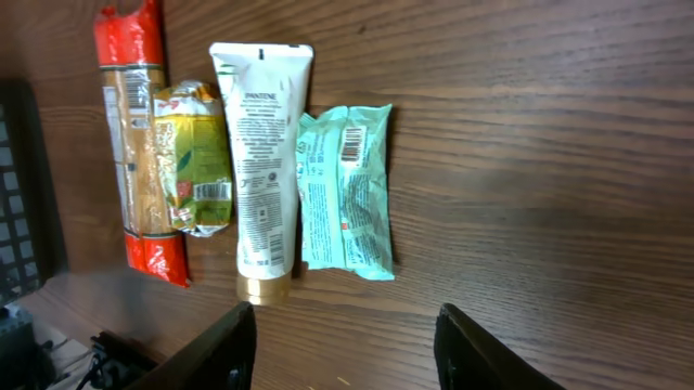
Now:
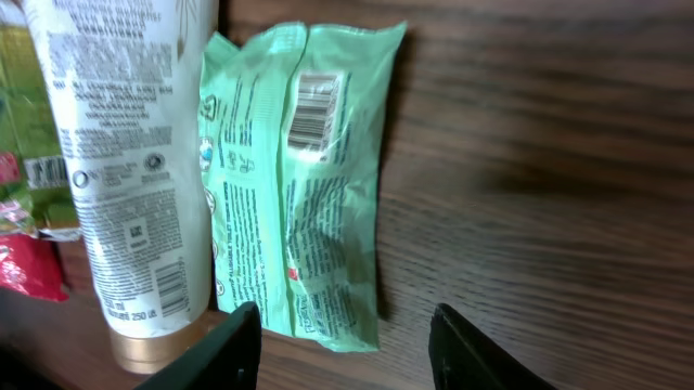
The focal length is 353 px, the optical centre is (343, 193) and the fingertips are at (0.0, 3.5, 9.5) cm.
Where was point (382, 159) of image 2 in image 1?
[387, 168]
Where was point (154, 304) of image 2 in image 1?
[268, 257]
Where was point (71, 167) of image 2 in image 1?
[238, 177]
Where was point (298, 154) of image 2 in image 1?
[346, 164]
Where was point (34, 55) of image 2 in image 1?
[213, 128]
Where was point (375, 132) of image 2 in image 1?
[382, 153]
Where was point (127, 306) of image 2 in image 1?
[254, 256]
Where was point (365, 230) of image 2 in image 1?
[382, 206]
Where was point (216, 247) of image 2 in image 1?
[304, 219]
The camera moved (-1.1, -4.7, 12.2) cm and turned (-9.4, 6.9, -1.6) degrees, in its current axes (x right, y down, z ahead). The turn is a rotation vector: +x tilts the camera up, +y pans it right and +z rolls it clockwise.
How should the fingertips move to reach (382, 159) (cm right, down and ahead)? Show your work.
Same point in image 1: (387, 168)
Lens distortion: small
Corrected for the turn = (387, 168) rotated by (9.4, -6.9, 1.6) degrees = (346, 110)
Parallax in y = 110 - 159 = -49 px
Pixels from centre = 110 - 193 = -83 px
Depth = (focal length * move down - pixels from centre * move ahead) / parallax = (353 * (-4.7) - (-83) * 12.2) / (-49) = (-1659.1 - (-1012.6)) / (-49) = -646.5 / (-49) = 13.2 cm
Right of the camera = (x - centre x) * depth / focal length = (382 - 343) * 13.2 / 353 = 1.5 cm
Down from the camera = (y - centre y) * depth / focal length = (159 - 193) * 13.2 / 353 = -1.3 cm
From the fingertips = (right, down, depth) - fingertips = (1.5, -1.3, 13.2) - (0.0, 3.5, 9.5) = (1.5, -4.8, 3.7) cm
Between the fingers? no
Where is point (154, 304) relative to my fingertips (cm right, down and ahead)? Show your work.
Same point in image 1: (268, 257)
Lens distortion: small
Corrected for the turn = (268, 257) rotated by (9.4, -6.9, 1.6) degrees = (223, 197)
Parallax in y = 197 - 304 = -107 px
Pixels from centre = 197 - 193 = 4 px
Depth = (focal length * move down - pixels from centre * move ahead) / parallax = (353 * (-4.7) - 4 * 12.2) / (-107) = (-1659.1 - 48.8) / (-107) = -1707.9 / (-107) = 16.0 cm
Right of the camera ~ -8.7 cm
Down from the camera ~ 5.1 cm
From the fingertips = (right, down, depth) - fingertips = (-8.7, 5.1, 16.0) - (0.0, 3.5, 9.5) = (-8.7, 1.6, 6.5) cm
Between the fingers? no
